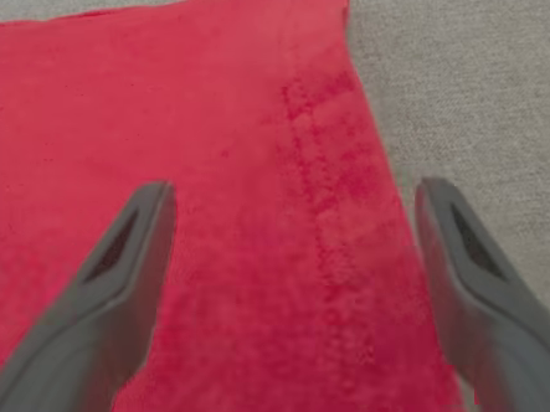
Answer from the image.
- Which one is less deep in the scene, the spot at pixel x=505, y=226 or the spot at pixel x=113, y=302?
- the spot at pixel x=113, y=302
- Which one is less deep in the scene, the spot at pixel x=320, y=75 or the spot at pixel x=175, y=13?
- the spot at pixel x=320, y=75
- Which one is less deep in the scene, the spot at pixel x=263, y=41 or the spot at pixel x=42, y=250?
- the spot at pixel x=42, y=250
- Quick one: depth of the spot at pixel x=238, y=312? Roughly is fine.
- 0.13 m
